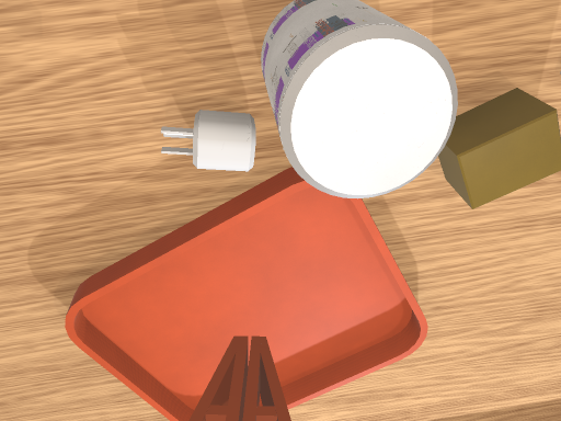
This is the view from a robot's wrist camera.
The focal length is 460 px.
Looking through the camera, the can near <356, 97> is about 0.178 m away.
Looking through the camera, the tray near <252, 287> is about 0.363 m away.
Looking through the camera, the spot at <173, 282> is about 0.352 m away.
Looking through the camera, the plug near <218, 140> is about 0.259 m away.
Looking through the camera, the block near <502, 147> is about 0.273 m away.
